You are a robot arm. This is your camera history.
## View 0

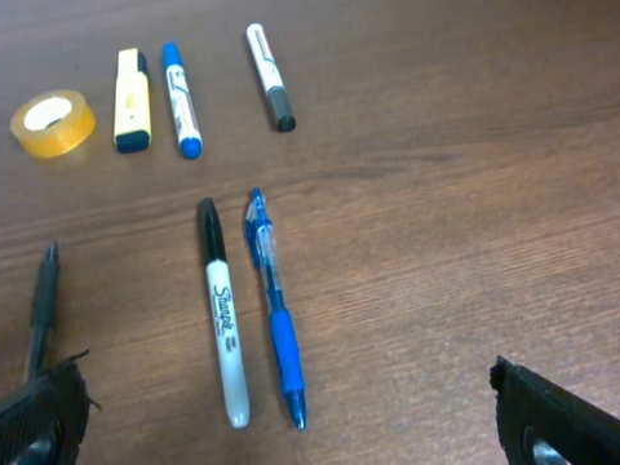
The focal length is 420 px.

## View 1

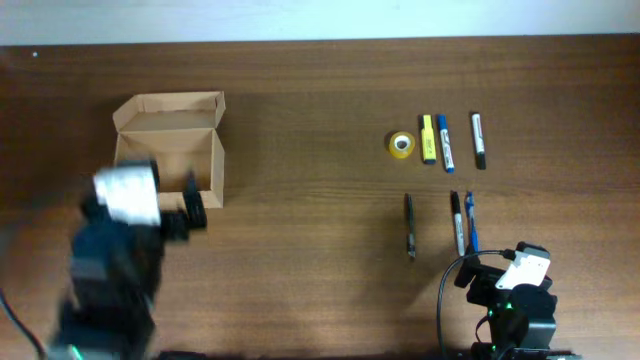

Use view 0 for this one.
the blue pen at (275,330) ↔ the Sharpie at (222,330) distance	1 inch
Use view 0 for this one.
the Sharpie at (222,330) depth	8 inches
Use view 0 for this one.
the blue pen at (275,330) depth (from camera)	8 inches
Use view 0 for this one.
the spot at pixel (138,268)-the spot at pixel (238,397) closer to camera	The spot at pixel (238,397)
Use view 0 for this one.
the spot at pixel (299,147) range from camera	12 inches
